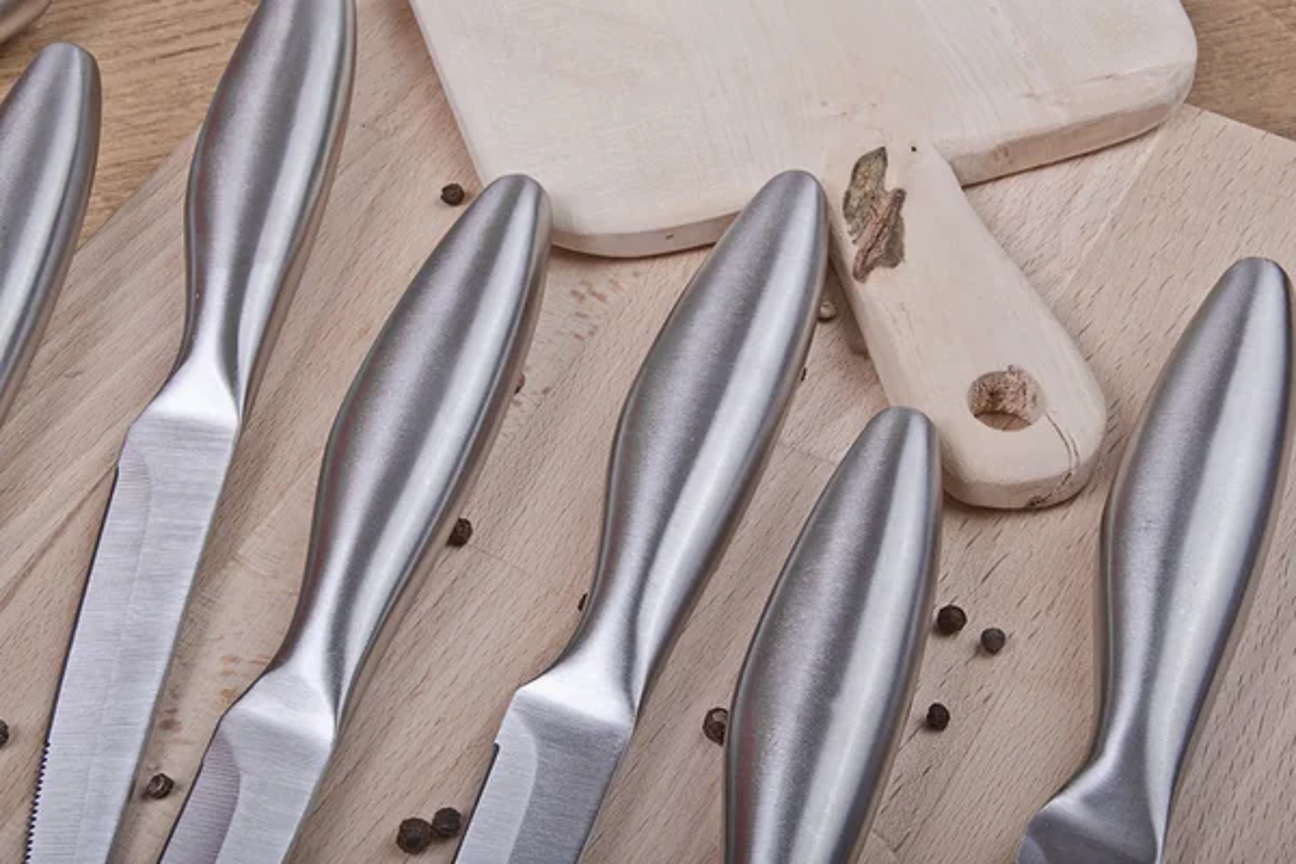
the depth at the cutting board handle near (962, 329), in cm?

The cutting board handle near (962, 329) sits about 62.0 centimeters away.

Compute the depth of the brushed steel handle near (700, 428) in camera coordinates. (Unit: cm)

About 58.4 centimeters.

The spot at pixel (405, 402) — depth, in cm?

It's about 58.8 centimeters away.

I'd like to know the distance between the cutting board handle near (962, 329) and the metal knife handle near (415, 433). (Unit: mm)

They're about 126 millimeters apart.

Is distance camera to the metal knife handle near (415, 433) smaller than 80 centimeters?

Yep

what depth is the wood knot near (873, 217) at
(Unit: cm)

It's roughly 64.0 centimeters from the lens.

